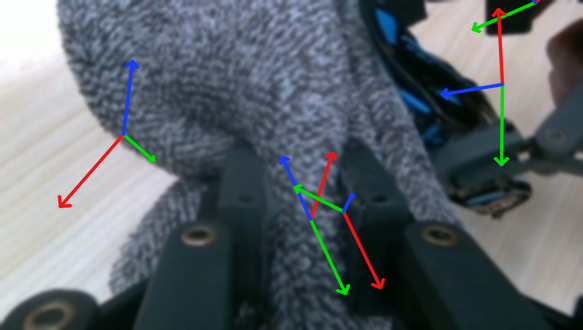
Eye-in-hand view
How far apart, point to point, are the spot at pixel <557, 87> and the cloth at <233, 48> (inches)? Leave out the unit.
6.4
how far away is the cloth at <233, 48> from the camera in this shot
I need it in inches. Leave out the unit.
3.7
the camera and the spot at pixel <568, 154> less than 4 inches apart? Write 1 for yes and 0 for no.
0
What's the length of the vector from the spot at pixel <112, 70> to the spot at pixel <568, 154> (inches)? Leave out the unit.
5.1
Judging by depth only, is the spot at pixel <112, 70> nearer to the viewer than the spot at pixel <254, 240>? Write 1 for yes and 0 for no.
0
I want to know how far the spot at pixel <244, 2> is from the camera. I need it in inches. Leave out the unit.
3.9
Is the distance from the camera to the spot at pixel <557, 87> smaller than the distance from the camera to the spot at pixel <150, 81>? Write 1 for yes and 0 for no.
0
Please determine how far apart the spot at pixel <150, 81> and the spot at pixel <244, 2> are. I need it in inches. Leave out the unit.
1.2
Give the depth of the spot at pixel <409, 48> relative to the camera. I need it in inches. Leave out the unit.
6.3
